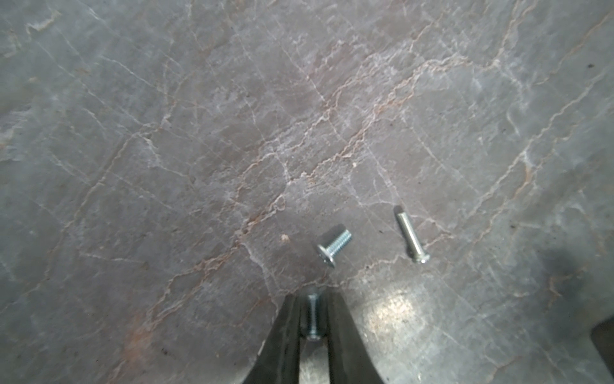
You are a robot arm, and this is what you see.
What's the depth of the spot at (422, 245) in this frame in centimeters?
about 10.0 cm
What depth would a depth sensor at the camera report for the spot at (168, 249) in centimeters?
about 9.6 cm
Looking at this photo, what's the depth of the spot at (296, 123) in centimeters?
about 10.0 cm
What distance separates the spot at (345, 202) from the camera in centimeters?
about 9.9 cm
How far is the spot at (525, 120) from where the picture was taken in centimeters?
about 10.4 cm
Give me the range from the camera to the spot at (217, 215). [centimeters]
about 9.7 cm
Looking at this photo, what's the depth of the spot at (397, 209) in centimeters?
about 10.0 cm
